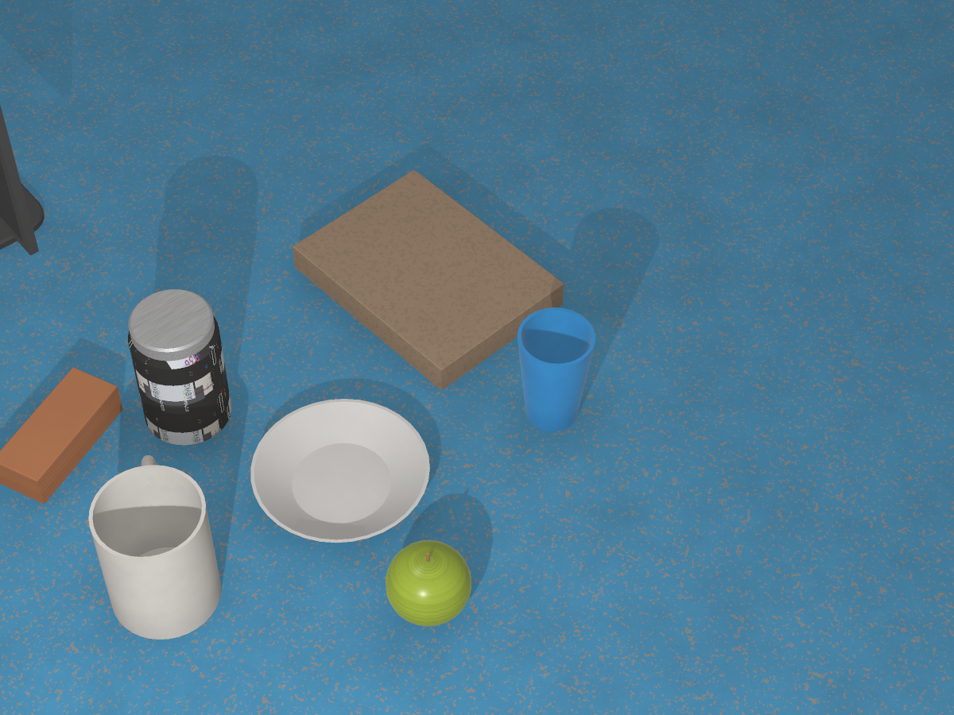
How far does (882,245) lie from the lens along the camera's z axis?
5.496 feet

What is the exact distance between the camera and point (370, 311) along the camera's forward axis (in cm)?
157.8

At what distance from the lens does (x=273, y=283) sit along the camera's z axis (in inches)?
64.48

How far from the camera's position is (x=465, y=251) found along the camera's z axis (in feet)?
5.333

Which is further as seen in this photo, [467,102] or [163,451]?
[467,102]

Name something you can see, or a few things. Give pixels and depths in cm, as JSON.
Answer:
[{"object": "cup", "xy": [552, 381], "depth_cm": 146.3}, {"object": "jar", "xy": [179, 366], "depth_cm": 143.0}]

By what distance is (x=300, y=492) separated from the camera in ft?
4.850

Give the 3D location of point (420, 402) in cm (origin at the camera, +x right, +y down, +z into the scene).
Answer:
(-4.9, 3.9, 154.7)

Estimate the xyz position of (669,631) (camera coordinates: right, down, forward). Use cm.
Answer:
(15.3, 21.8, 139.8)

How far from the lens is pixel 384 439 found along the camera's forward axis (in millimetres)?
1507

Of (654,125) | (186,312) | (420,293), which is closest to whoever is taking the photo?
(186,312)

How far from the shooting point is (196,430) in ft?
4.908

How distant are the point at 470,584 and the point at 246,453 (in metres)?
0.251

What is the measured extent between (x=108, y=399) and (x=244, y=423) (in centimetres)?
11.8

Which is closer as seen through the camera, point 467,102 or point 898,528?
point 898,528

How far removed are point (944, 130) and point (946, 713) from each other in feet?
2.195

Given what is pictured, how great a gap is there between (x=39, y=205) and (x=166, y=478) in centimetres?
43.8

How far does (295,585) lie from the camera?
1423 millimetres
